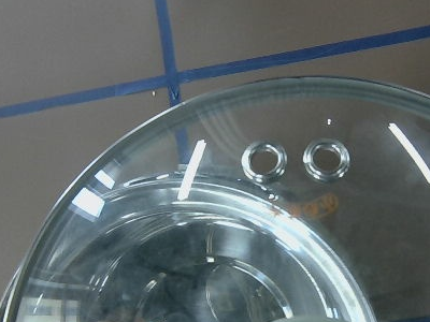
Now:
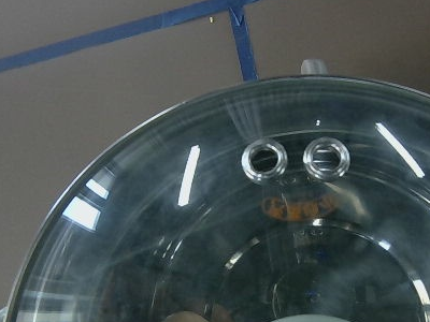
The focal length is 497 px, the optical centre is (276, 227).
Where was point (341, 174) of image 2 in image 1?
moved
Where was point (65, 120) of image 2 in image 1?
[35, 163]
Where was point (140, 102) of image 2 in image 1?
[94, 153]
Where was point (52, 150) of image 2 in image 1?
[23, 185]
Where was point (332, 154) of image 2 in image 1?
moved
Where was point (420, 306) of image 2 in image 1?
out of view
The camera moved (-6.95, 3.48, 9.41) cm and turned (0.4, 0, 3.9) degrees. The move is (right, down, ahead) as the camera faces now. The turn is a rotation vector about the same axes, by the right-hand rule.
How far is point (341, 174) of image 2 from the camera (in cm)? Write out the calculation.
In image 1: it moved, so can't triangulate
Depth ≈ 24.5 cm
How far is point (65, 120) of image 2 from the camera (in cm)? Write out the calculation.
In image 1: (35, 163)
Lens distortion: small
With the camera's turn undone = (35, 163) rotated by (-0.4, 0, -3.9) degrees = (32, 183)
Parallax in y = 183 − 120 = 63 px
Pixels from centre = 183 − 227 = -44 px
Depth = (focal length × move down − pixels from centre × move ahead) ÷ parallax = (497 × 3.48 − (-44) × 9.41) ÷ 63 = (1729.56 − (-414.04)) ÷ 63 = 2143.6 ÷ 63 = 34.0 cm
